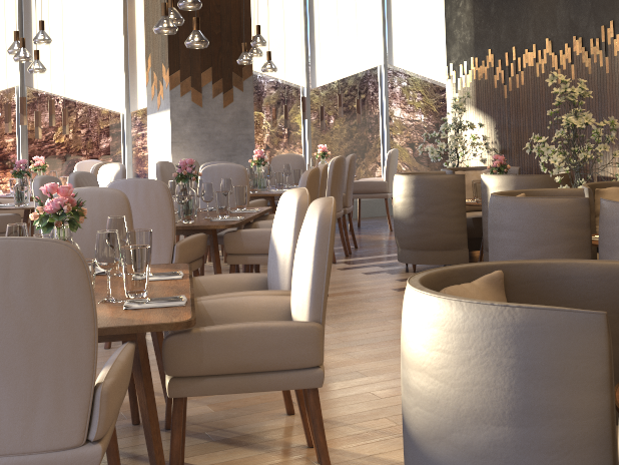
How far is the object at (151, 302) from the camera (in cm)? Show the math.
Edge pixels: (122, 305), (187, 300)
Physical span: about 21.8 cm
Span in pixels = sqrt((187 - 122)^2 + (305 - 300)^2) = 65 px
Focal length: about 890 px
Depth = focal length * physical span / span in pixels = 890 * 21.8 / 65 = 298.5 cm
